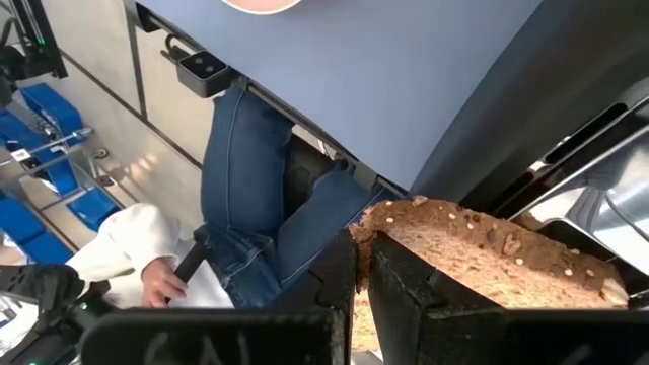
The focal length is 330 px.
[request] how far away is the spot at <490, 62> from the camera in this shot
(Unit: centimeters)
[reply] about 23.5 centimeters
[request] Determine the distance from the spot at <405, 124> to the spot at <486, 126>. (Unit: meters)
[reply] about 0.202 meters
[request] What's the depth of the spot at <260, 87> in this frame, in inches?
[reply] about 15.4 inches
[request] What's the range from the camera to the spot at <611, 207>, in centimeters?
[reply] about 7.9 centimeters
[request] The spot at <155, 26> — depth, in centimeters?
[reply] about 42.9 centimeters
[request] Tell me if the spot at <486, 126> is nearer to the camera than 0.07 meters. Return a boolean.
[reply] false
